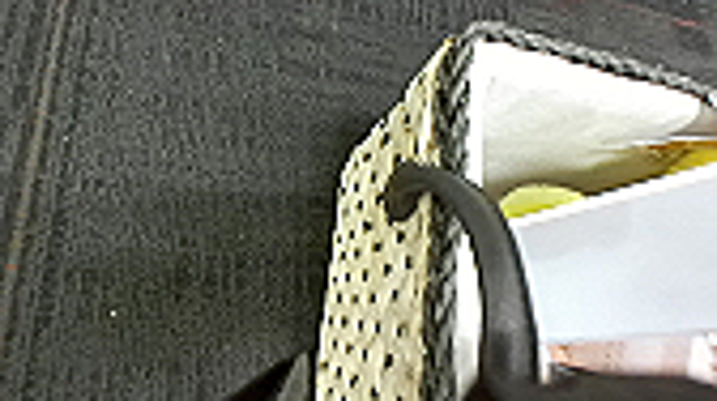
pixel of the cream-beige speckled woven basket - (390, 275)
